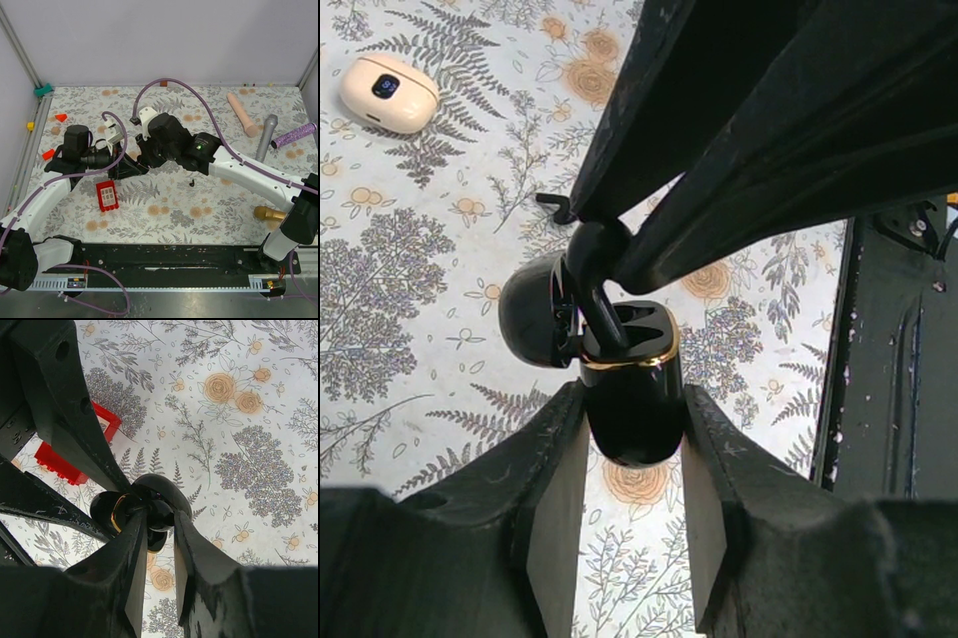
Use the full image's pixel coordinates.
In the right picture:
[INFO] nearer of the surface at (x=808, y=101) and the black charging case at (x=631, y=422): surface at (x=808, y=101)
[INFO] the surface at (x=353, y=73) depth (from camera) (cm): 34.5
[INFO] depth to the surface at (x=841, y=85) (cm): 7.1
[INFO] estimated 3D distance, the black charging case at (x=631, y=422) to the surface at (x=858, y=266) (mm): 384
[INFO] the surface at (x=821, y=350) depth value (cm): 41.4
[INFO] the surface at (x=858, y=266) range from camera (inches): 18.0
